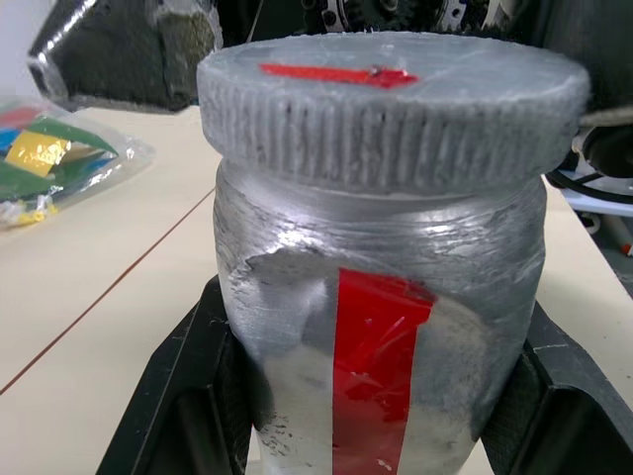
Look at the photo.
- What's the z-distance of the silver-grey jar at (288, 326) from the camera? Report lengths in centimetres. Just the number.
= 5.7
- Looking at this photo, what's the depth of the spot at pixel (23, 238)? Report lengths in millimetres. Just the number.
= 299
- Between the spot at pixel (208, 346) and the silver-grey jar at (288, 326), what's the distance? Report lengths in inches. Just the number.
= 0.6
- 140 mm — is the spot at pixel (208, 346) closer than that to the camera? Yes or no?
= yes
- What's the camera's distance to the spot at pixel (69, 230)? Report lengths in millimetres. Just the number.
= 314
